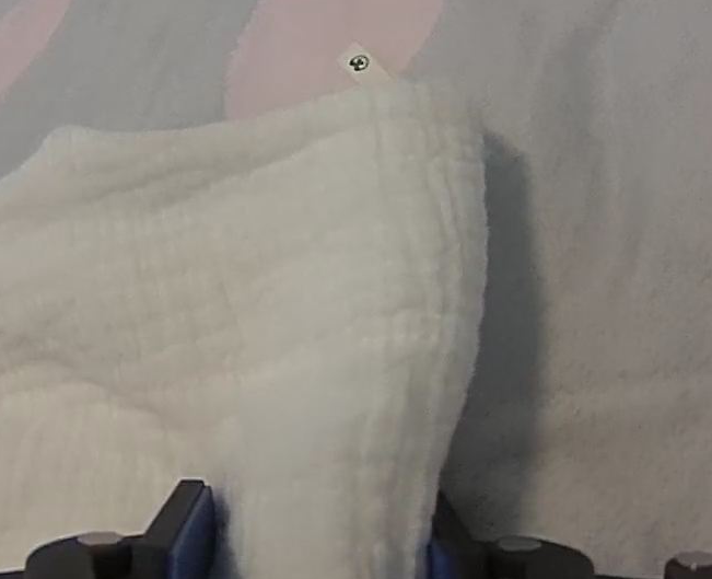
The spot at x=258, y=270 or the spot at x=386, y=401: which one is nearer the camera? The spot at x=386, y=401
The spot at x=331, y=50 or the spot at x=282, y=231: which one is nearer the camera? The spot at x=282, y=231
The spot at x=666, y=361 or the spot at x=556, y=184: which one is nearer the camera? The spot at x=666, y=361
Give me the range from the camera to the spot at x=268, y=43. 24.5 cm
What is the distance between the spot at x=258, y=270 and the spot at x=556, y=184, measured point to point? 7.1 cm
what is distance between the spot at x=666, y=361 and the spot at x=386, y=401 6.3 cm
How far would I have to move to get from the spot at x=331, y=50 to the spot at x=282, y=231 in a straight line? 9.7 cm
